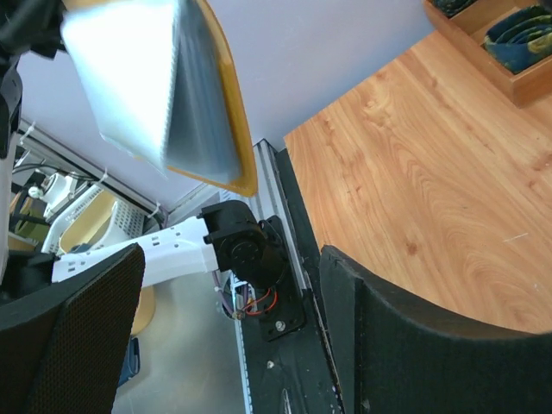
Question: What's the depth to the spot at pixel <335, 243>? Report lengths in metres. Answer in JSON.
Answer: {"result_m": 0.531}

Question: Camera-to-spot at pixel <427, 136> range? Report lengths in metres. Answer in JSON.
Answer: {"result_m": 0.533}

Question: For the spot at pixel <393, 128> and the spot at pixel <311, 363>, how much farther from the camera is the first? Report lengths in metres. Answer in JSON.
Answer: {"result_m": 0.115}

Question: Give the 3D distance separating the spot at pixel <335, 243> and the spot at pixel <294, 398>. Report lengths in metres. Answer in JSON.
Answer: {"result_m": 0.207}

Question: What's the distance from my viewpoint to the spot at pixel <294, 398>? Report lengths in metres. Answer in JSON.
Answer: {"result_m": 0.449}

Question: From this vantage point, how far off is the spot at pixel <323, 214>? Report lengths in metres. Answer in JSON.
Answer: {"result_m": 0.573}

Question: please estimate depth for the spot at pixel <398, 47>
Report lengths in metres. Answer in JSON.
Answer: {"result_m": 0.671}

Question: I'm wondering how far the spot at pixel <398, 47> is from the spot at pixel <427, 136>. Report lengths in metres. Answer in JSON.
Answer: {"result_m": 0.230}

